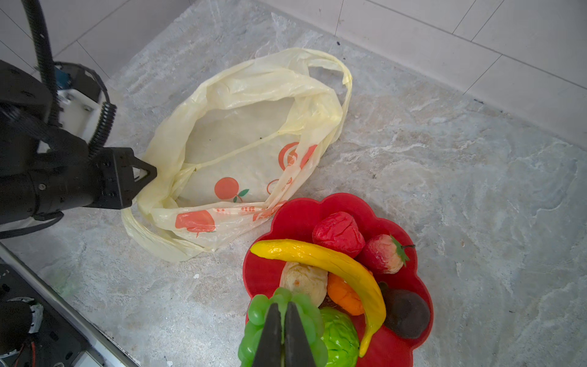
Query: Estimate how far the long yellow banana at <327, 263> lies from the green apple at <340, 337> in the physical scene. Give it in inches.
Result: Around 3.2 in.
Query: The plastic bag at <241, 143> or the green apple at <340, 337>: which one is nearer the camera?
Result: The green apple.
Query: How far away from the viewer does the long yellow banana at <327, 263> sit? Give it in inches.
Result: Around 10.1 in.
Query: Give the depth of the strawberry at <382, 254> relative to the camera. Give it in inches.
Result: Around 11.1 in.
